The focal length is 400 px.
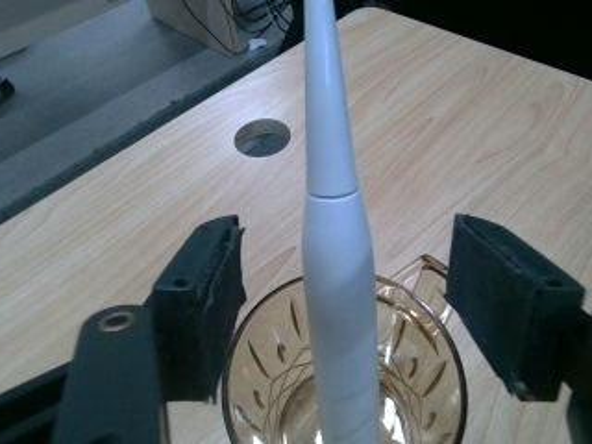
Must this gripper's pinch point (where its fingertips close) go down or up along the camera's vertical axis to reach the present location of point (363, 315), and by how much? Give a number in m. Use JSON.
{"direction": "down", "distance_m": 0.023}

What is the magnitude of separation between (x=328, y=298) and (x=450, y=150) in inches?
9.46

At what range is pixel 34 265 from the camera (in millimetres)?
289

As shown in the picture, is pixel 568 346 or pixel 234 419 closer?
pixel 568 346

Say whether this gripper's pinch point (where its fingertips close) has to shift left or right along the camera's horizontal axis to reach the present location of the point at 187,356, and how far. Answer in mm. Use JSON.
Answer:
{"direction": "left", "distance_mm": 31}

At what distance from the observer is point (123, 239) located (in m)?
0.296

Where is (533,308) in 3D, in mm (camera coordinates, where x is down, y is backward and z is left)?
(15, -69, -41)

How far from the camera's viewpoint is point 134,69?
61.09 inches

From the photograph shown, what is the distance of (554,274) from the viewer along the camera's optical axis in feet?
0.232

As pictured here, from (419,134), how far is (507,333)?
28.3cm

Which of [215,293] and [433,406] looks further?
[433,406]

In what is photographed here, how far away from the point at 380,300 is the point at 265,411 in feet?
0.231

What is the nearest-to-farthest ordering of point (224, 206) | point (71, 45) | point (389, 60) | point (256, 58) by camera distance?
point (224, 206) → point (389, 60) → point (256, 58) → point (71, 45)

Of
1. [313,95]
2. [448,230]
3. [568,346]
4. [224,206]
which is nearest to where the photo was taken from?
[568,346]

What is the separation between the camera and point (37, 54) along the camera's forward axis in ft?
5.535

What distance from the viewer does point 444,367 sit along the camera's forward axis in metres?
0.137

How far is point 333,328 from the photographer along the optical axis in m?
0.130

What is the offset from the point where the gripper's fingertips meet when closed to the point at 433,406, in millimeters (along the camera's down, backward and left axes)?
(61, -35, -40)

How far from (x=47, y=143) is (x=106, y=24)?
30.66 inches

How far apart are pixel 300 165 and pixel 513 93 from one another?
0.685 ft

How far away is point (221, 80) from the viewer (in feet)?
4.783

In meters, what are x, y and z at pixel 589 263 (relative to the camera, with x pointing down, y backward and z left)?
(0.026, -0.250, -0.187)

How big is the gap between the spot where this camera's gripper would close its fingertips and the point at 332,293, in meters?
0.018

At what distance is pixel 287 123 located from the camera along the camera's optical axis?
0.359m

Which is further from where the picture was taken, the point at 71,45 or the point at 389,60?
the point at 71,45

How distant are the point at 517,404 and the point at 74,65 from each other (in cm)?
186.4

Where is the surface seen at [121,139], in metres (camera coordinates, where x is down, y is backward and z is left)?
(-0.266, -1.302, 0.562)
